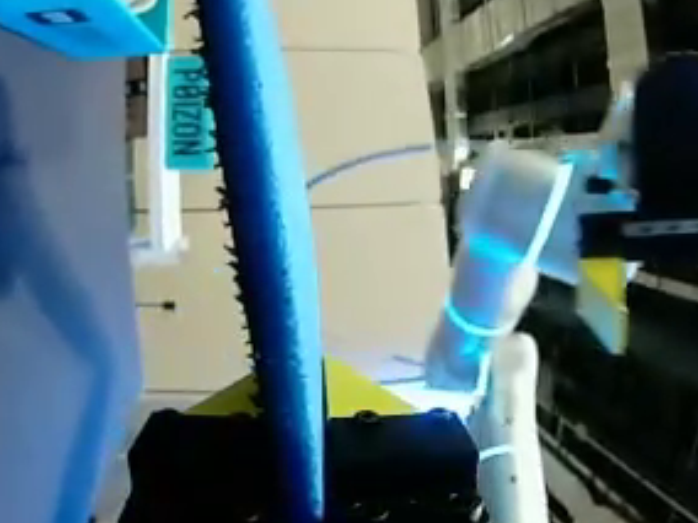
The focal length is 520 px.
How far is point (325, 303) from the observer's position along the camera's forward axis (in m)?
2.272

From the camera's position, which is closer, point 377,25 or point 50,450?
point 50,450

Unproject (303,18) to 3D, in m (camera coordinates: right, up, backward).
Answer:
(-0.213, 1.174, -2.319)

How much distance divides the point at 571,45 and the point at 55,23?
22.095ft

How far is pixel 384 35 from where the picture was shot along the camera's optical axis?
7.889 feet

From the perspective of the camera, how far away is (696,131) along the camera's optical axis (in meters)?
0.220

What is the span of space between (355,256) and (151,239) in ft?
3.047

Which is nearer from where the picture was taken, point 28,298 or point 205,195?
point 28,298

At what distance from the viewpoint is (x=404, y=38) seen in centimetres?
242.5

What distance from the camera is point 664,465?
490.1 cm

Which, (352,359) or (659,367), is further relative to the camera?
(659,367)

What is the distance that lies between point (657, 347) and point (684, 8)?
3675 mm

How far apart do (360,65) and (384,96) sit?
198 mm

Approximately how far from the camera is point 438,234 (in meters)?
2.430

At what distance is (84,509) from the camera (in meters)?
0.614

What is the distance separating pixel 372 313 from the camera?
7.601 ft

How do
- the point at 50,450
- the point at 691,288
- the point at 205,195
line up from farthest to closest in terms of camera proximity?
the point at 691,288 → the point at 205,195 → the point at 50,450

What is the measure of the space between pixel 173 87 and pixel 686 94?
1.705 m

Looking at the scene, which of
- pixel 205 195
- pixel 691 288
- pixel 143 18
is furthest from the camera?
pixel 691 288

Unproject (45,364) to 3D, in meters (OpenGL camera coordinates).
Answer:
(-0.356, -0.140, -0.542)

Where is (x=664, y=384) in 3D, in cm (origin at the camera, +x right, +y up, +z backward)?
(350.7, -152.9, -495.6)

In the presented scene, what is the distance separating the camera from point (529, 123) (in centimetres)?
676.0

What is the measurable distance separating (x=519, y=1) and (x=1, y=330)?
742.1cm
